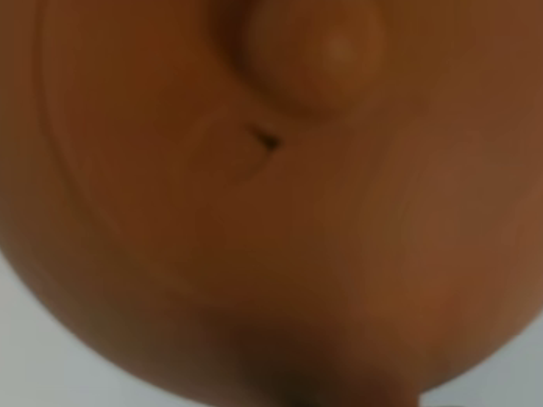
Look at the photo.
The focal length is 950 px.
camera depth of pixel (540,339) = 462 mm
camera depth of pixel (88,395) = 356 mm
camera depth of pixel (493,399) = 474 mm
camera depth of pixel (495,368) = 473 mm
